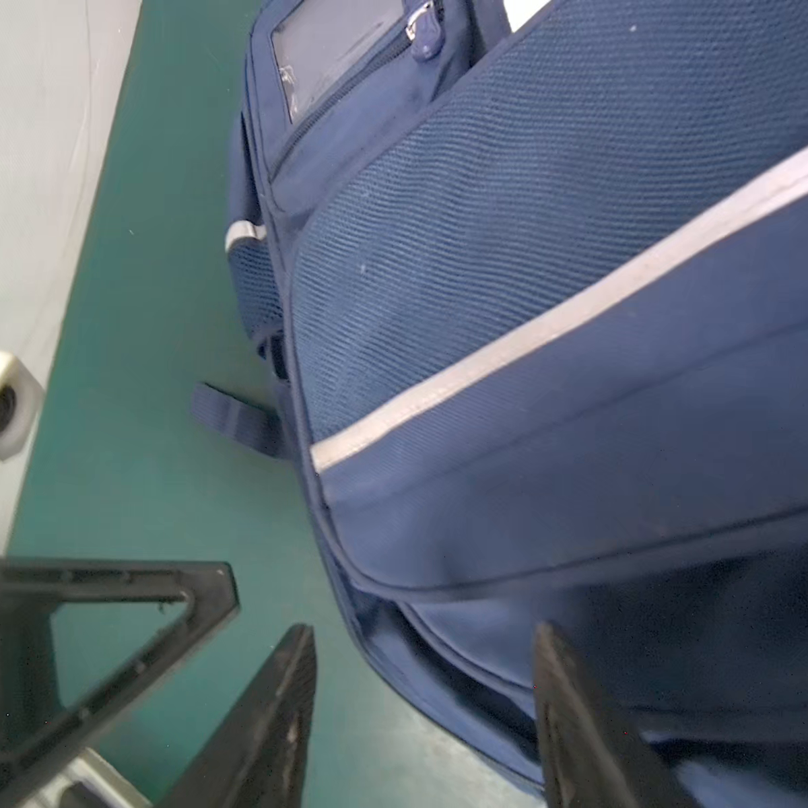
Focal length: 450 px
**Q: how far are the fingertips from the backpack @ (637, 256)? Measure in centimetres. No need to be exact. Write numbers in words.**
Eleven centimetres.

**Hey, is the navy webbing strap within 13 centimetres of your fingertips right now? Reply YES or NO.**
NO.

